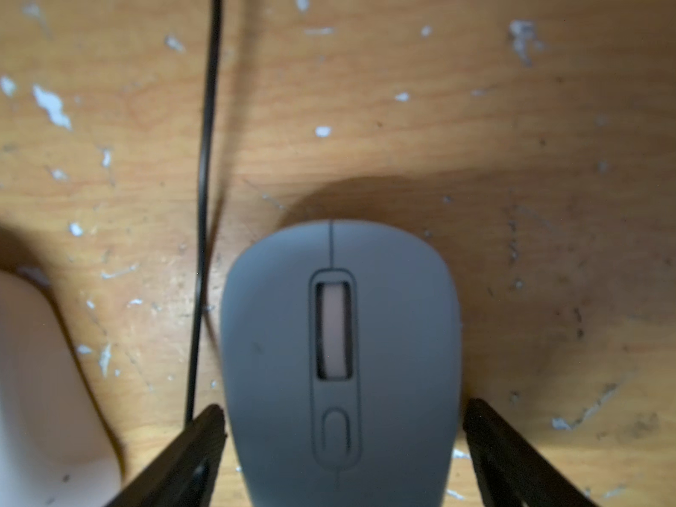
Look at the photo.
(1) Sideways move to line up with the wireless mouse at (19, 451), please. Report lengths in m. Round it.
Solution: 0.10 m left.
